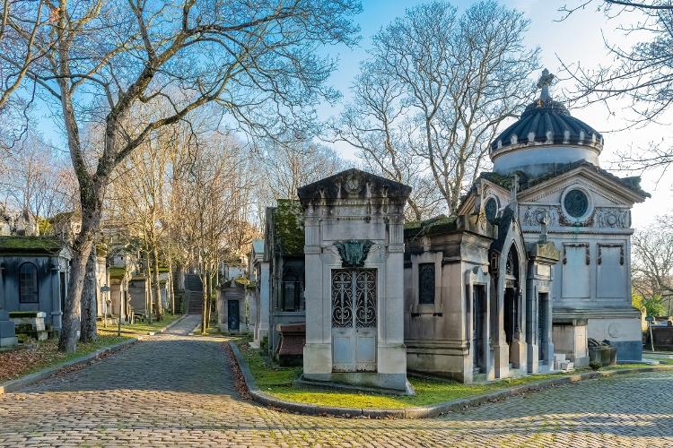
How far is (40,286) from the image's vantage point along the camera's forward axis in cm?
2534

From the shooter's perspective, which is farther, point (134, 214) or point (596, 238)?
point (134, 214)

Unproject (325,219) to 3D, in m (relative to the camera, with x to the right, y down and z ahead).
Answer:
(-0.22, -0.08, 12.16)

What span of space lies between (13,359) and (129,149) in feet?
21.2

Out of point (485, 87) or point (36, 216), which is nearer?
point (485, 87)

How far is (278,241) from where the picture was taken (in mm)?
18109

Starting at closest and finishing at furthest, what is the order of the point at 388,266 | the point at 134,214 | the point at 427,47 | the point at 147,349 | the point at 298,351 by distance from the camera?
the point at 388,266
the point at 298,351
the point at 147,349
the point at 427,47
the point at 134,214

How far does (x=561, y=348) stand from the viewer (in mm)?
19609

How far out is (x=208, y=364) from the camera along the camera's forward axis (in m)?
17.1

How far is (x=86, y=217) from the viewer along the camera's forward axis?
59.6 feet

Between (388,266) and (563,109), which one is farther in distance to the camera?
(563,109)

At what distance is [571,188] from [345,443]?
21975mm

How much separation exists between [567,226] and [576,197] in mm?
1398

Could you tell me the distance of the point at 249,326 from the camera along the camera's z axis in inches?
1216

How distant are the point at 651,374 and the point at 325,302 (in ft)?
46.9

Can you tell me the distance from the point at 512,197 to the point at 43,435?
21.6 m

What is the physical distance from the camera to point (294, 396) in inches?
424

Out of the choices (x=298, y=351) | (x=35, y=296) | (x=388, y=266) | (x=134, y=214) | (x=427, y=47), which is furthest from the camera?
(x=134, y=214)

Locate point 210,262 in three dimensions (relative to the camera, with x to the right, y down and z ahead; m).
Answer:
(-6.91, 2.09, 33.41)

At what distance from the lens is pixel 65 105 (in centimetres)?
1842

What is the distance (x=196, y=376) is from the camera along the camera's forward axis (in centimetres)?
1398

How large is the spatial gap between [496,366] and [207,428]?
9.24 m

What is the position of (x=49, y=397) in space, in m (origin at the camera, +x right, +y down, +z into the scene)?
(-5.00, 3.03, 10.64)
